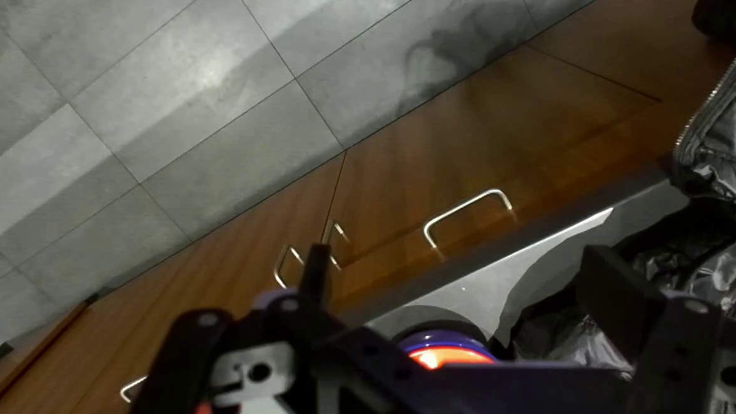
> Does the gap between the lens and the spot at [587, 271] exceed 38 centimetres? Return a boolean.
False
